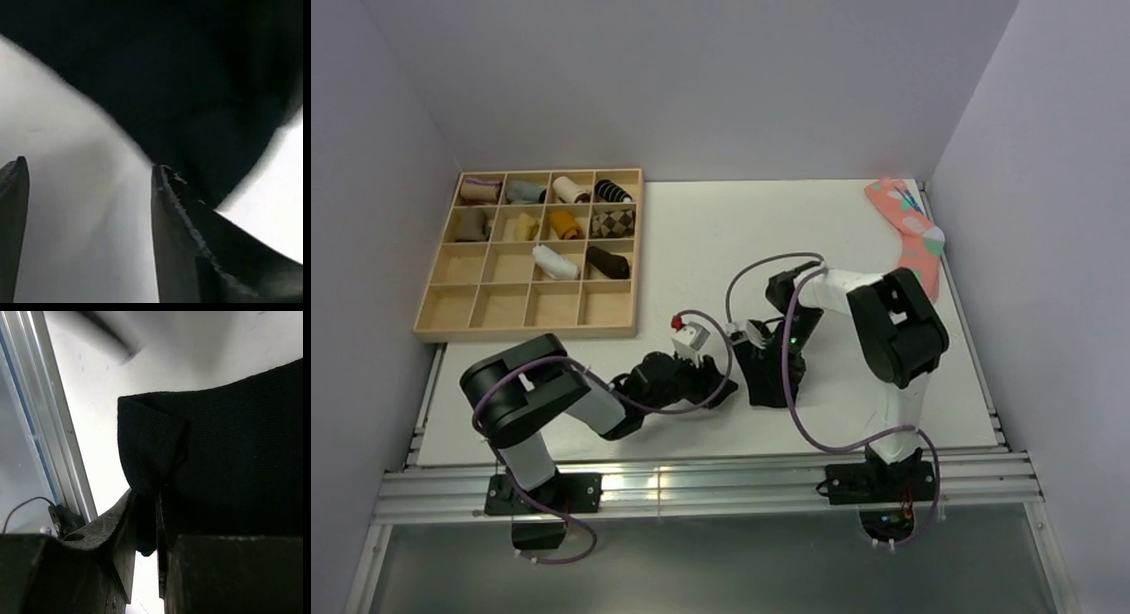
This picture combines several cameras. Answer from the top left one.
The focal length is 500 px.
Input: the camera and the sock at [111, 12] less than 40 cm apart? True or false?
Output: True.
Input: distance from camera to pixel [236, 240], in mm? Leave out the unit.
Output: 93
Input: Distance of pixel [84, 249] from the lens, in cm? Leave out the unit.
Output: 16.9
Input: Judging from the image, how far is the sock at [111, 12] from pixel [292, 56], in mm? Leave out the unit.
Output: 69
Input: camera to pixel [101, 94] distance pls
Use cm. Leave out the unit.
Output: 18.3
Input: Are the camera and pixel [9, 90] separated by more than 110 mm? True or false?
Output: True.
